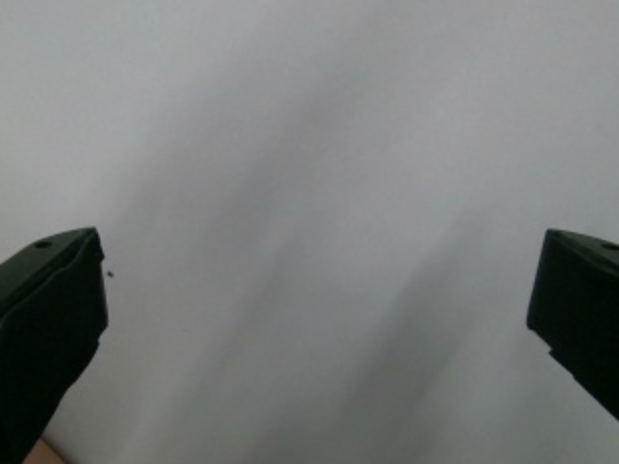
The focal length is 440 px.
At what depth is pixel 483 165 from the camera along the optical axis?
0.13 meters

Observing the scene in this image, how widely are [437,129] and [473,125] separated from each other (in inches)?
0.41

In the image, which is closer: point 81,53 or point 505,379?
point 505,379

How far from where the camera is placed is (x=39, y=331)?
0.216ft

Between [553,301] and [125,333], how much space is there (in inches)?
4.62

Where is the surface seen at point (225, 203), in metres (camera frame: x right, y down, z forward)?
(-0.027, -0.009, 0.136)

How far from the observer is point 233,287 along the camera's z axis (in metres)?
0.13

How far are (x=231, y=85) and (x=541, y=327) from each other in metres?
0.11

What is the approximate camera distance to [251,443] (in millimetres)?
127

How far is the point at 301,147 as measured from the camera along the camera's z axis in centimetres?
13.6

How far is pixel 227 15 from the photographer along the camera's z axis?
14.3cm

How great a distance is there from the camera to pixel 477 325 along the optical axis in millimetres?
126

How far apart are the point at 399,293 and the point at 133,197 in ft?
0.29

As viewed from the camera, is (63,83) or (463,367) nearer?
(463,367)

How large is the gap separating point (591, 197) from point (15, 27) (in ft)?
0.65

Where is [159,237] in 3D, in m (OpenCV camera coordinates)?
(-0.048, 0.002, 0.137)

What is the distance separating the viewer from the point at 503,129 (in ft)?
0.43

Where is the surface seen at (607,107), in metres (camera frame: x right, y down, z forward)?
(0.086, -0.036, 0.130)

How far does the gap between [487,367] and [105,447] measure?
11.7 cm

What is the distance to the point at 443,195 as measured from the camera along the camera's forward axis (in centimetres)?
13.1
